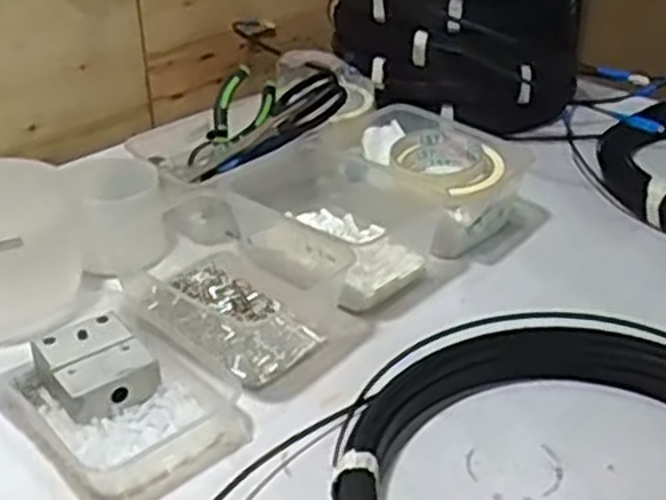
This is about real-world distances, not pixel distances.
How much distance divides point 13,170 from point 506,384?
405 millimetres

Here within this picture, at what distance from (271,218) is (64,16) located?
0.456m

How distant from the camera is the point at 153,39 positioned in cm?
108.5

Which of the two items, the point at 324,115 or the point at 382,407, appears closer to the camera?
the point at 382,407

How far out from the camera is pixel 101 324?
0.625m

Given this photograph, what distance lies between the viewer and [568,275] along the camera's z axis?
2.334 ft

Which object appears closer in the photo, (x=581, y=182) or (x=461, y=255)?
(x=461, y=255)

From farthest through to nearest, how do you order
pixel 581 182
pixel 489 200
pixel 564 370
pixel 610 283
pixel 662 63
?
pixel 662 63 > pixel 581 182 > pixel 489 200 > pixel 610 283 > pixel 564 370

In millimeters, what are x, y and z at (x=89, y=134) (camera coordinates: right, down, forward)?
(-298, -142, 1066)

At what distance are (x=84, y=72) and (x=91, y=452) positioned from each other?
23.63 inches

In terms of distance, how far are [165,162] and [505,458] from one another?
442 millimetres

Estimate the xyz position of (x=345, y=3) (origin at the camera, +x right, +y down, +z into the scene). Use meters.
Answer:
(0.014, -0.276, 0.964)

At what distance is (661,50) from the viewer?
1552mm

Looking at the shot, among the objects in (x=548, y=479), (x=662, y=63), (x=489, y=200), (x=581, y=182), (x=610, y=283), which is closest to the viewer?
(x=548, y=479)

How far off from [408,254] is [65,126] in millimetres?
518

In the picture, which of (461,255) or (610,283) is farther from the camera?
(461,255)

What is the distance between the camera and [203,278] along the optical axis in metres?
0.716

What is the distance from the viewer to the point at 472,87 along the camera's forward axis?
3.022ft

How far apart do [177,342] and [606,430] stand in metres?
0.306

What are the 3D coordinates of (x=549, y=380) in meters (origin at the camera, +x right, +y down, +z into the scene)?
(0.151, 0.091, 0.600)

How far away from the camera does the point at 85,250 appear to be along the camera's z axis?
71.1 cm

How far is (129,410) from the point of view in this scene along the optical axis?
594mm

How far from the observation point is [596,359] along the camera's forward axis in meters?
0.598
